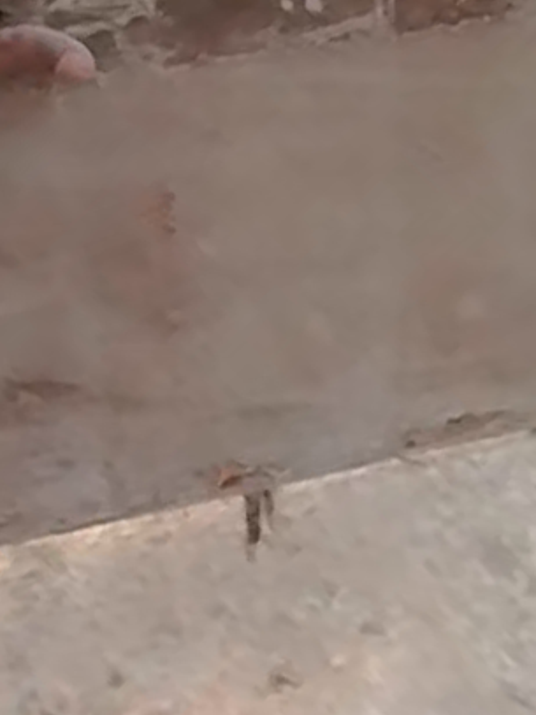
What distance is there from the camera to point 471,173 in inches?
25.92

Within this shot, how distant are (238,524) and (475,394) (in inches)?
6.94

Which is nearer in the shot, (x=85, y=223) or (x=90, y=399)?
(x=85, y=223)

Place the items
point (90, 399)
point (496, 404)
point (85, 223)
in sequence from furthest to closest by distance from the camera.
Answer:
point (496, 404) → point (90, 399) → point (85, 223)

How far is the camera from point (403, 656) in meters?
0.724

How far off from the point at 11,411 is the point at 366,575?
24.9 cm

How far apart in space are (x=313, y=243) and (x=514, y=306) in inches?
6.02

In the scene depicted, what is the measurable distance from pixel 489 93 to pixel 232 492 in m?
0.299

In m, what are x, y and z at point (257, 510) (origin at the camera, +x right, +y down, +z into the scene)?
(-0.007, 0.098, 0.770)

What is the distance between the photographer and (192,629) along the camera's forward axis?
0.727 meters

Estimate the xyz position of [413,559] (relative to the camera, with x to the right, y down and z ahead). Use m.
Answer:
(0.092, 0.126, 0.759)

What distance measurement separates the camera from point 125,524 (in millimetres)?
761

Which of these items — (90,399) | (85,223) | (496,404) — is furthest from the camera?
(496,404)

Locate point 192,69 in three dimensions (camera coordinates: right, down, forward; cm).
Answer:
(-3.9, -14.8, 57.8)

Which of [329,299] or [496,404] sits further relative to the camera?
[496,404]

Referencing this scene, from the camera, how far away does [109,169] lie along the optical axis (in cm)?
59.7

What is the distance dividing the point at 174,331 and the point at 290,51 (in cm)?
17.8

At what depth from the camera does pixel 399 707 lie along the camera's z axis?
27.86 inches

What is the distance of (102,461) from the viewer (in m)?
0.706

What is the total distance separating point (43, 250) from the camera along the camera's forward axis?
0.612 m

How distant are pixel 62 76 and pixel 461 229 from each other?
0.856 ft

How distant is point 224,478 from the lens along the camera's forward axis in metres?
0.744
